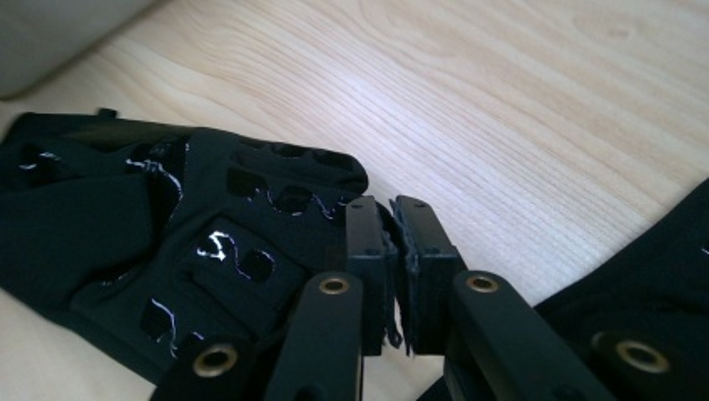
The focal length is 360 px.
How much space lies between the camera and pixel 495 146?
6.80 inches

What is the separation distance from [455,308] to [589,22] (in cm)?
20.5

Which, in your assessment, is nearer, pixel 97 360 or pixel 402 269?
pixel 402 269

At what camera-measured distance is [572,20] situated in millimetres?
198

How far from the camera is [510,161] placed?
0.168 meters

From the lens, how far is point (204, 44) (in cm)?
23.6

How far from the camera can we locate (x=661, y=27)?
18.7 cm

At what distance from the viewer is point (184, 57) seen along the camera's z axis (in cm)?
23.3

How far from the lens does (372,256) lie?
7.5 cm

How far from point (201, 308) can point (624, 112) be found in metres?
0.199

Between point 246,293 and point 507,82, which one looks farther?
point 507,82

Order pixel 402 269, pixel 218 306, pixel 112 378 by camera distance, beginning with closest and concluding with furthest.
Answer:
pixel 402 269, pixel 218 306, pixel 112 378

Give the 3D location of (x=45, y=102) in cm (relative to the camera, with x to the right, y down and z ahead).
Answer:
(-20.1, -6.4, 23.5)

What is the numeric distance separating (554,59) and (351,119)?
11.0 cm

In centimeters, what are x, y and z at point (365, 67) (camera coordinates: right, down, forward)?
(0.6, -7.5, 20.6)

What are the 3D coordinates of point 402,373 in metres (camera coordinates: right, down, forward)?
(0.019, 0.067, 0.139)

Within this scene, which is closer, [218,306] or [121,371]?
[218,306]

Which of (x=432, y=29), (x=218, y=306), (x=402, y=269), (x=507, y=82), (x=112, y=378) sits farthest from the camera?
(x=432, y=29)

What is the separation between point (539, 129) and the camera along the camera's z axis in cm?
17.3

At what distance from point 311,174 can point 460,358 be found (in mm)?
95

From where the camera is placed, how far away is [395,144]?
182mm

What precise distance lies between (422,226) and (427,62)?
0.465 ft

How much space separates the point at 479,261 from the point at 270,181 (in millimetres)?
91
